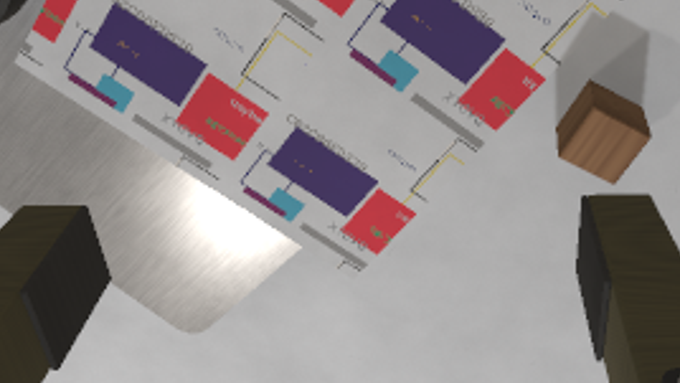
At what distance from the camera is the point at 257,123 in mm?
383

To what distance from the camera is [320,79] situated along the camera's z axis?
0.361 m

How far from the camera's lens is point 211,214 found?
424 millimetres

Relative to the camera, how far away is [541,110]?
0.347 m

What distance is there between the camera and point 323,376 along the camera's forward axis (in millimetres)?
483

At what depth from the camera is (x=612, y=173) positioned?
32.4cm

